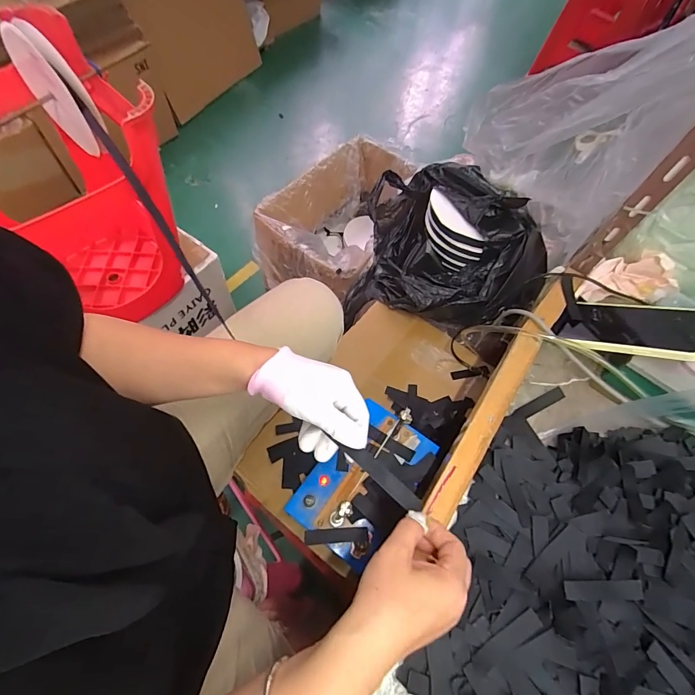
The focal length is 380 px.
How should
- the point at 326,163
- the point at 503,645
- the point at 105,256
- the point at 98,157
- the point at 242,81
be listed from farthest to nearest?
the point at 242,81 > the point at 326,163 > the point at 105,256 > the point at 98,157 > the point at 503,645

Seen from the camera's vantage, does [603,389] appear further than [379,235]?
No

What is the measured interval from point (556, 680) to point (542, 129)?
2.047 ft

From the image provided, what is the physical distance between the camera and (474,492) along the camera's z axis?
1.326 ft

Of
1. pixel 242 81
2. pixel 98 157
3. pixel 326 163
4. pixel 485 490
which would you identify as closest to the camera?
pixel 485 490

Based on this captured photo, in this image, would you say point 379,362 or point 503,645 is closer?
point 503,645

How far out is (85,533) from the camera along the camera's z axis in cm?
20.2

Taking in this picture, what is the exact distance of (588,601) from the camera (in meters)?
0.344

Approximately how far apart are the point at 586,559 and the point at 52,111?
1044mm

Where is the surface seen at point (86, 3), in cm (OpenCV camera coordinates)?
(-83.6, -110.2, 122.3)

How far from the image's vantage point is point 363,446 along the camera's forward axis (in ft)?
1.188

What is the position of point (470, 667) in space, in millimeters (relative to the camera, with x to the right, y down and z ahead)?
(107, 279, 333)

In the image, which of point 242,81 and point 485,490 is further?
point 242,81

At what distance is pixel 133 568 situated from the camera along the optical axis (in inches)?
9.03

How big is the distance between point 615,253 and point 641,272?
0.141 feet

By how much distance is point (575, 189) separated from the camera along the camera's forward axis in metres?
0.617

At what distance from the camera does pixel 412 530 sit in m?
0.310

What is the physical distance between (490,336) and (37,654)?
719 millimetres

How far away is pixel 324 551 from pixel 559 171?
70.5 cm

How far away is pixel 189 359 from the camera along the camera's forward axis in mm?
358

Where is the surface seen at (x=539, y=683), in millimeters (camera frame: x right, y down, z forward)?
(163, 286, 325)

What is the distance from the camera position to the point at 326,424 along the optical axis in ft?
1.159

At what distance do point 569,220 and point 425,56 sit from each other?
1898 mm
